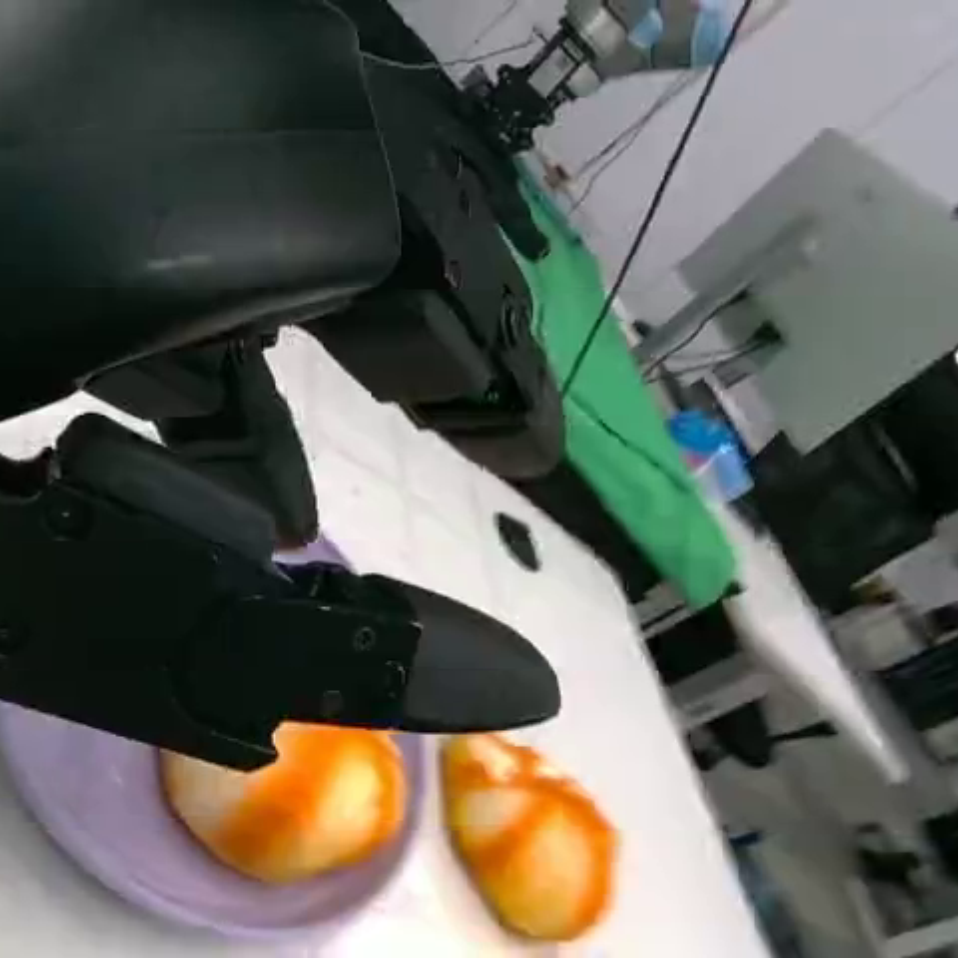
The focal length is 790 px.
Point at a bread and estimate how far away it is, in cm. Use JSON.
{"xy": [294, 801], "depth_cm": 24.9}
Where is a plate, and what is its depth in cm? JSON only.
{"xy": [86, 821], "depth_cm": 23.4}
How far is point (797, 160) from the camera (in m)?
1.30
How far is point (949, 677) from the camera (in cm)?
413.3
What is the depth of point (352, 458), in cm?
51.6
